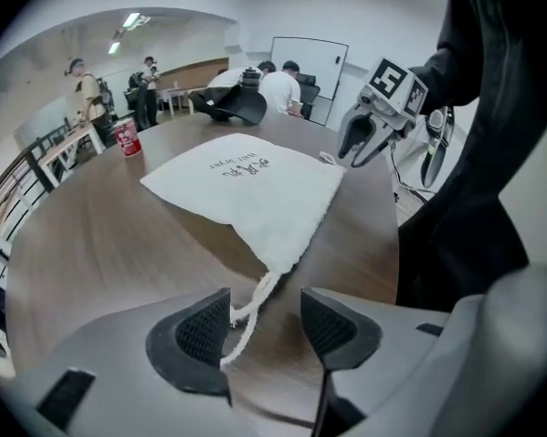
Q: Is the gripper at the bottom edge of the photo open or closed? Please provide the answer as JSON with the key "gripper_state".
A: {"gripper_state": "open"}
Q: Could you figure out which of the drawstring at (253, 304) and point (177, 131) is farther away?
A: point (177, 131)
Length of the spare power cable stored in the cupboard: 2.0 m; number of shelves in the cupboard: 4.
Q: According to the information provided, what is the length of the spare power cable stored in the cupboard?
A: 2.0 m
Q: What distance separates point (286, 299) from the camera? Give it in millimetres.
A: 122
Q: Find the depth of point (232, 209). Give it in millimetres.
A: 170
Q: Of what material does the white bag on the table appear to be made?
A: Fabric, apparently cloth.
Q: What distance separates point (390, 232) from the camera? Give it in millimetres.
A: 205
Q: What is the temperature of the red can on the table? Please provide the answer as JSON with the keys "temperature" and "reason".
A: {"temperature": null, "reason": "The temperature of the can cannot be determined from a photo."}
